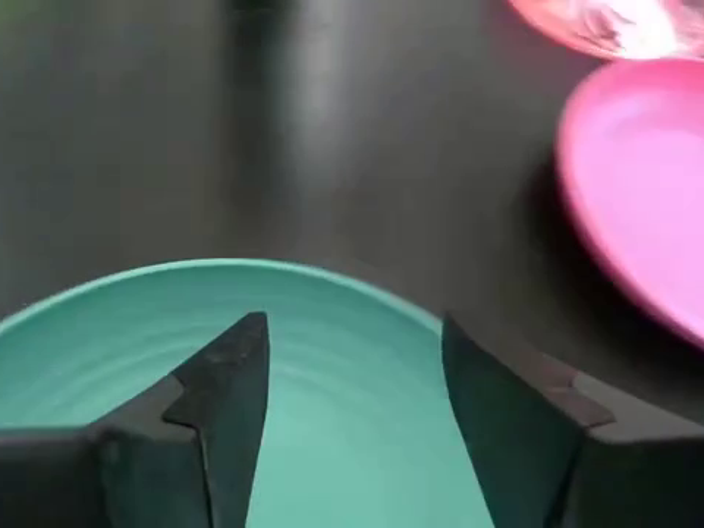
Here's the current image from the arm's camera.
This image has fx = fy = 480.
Operator: Need depth of the spot at pixel (342,311) from the camera.
Robot: around 0.182 m
Operator: Distance of the spot at pixel (414,93) from camera < 0.2 m? Answer yes or no.
Robot: no
Operator: Work out how far the spot at pixel (106,376) is from the camera's viewpoint.
Robot: around 0.155 m
Operator: Is the spot at pixel (163,277) further away from the camera than the spot at pixel (493,128)? Answer yes or no.
Robot: no
Operator: How much distance separates the camera from the spot at pixel (109,395)?
Robot: around 0.154 m
Operator: Camera-to-spot at pixel (336,418) range?
Robot: around 0.168 m
Operator: The spot at pixel (414,93) to the spot at pixel (109,395), how far?
Robot: around 0.229 m
